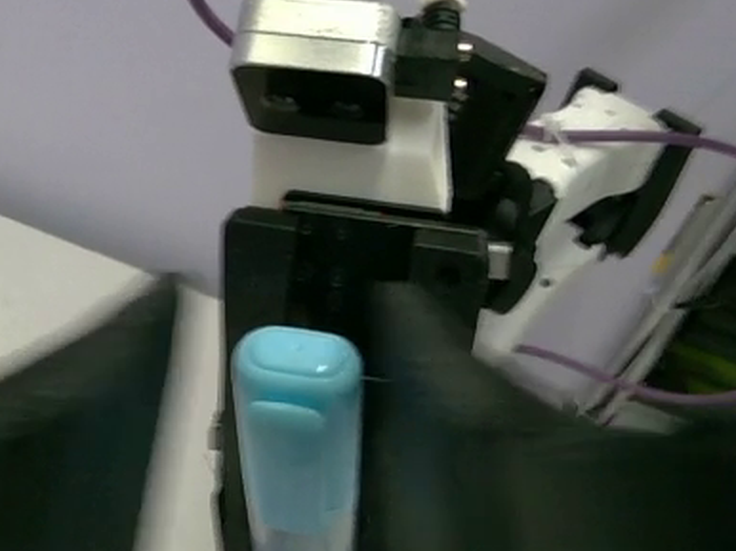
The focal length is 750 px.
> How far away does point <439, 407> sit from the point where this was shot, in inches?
3.5 inches.
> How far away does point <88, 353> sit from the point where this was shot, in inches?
3.9 inches.
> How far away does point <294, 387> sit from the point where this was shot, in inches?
5.2 inches.
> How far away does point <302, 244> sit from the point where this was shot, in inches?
8.3 inches.
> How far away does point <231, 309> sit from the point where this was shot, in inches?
8.2 inches.
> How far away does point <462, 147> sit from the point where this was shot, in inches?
10.7 inches.
